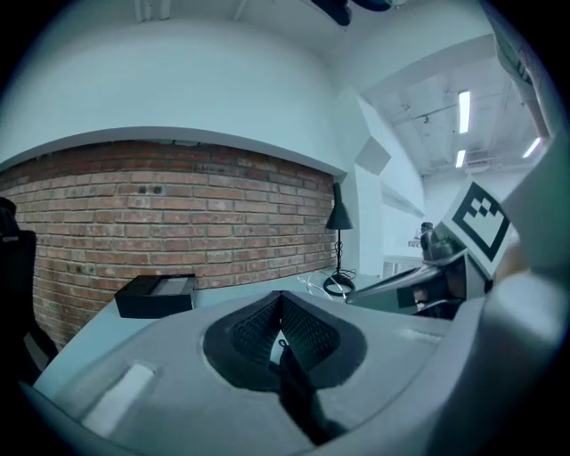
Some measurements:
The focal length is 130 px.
When you look at this photo, can you tell me which of the two, the spot at (320, 161) or the spot at (396, 265), is positioned farther away from the camera that took it?
=> The spot at (396, 265) is further away.
Next, the distance between the spot at (227, 286) and the spot at (378, 261). Answer in cm.
=> I'd say 108.5 cm.
How far is the spot at (273, 265) from where the picture was taken (cm)?
=> It's roughly 71.3 cm from the lens.
Tell me the distance from the viewpoint to the spot at (378, 261). Answer in cm.
=> Around 93.1 cm.
From the camera, how far is the spot at (207, 188) (cm)?
=> Approximately 55.2 cm.
